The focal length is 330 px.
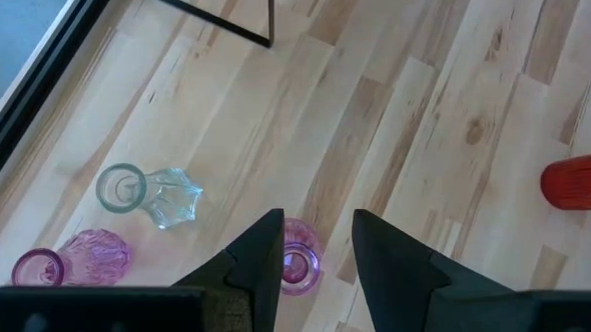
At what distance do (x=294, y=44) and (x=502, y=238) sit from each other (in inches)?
13.10

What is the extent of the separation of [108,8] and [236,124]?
21.6 cm

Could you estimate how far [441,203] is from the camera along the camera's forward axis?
0.372 m

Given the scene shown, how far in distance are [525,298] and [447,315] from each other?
1.8 cm

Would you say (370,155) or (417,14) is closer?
(370,155)

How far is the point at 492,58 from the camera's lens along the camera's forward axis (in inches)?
16.02

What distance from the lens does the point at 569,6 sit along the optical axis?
0.425 meters

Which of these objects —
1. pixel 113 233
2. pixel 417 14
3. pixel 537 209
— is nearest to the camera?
pixel 113 233

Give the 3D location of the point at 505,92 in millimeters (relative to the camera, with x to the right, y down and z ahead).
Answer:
(260, -91, 400)

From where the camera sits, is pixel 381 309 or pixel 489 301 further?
pixel 381 309

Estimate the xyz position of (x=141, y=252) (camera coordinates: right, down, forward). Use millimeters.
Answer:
(-166, 93, 347)

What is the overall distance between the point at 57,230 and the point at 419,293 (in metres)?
0.401

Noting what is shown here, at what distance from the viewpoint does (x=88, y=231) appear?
0.306 m

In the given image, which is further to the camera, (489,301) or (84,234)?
(84,234)

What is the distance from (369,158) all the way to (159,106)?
250 millimetres

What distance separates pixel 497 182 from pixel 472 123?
0.248 feet

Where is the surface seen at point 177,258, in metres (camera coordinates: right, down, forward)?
(-0.127, 0.100, 0.348)

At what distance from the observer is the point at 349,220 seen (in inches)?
14.32

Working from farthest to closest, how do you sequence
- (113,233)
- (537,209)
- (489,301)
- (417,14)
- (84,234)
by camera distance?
(417,14)
(537,209)
(113,233)
(84,234)
(489,301)

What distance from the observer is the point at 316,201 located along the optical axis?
1.200 ft

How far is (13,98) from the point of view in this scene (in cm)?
35.2

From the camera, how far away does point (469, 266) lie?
362 mm

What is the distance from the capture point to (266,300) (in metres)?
0.074
